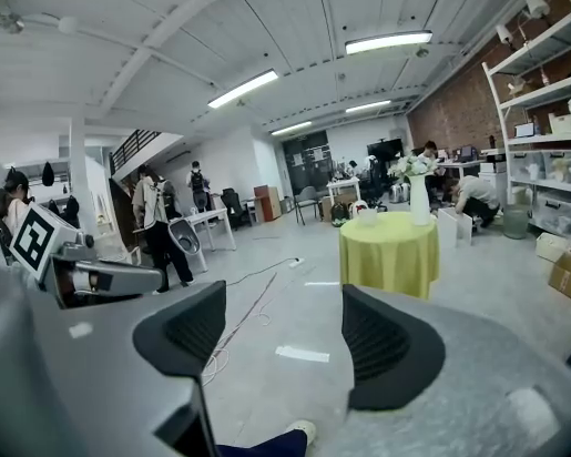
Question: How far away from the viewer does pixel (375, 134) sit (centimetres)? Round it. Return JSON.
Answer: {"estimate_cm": 454}

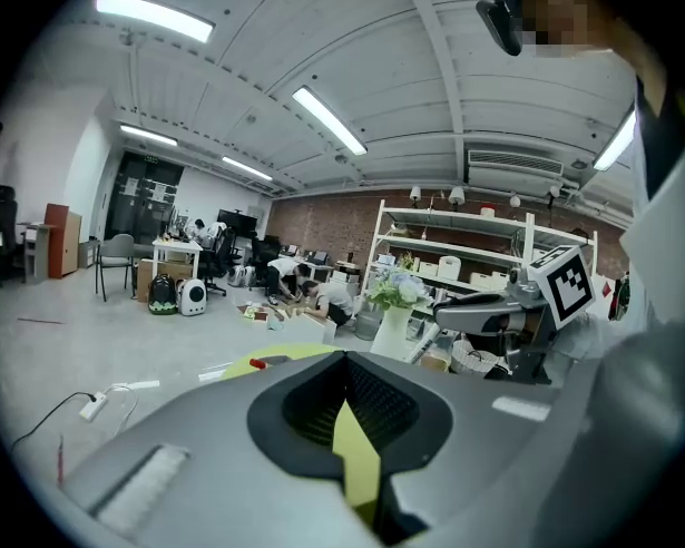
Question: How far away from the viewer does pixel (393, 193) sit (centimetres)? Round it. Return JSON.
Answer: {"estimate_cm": 293}

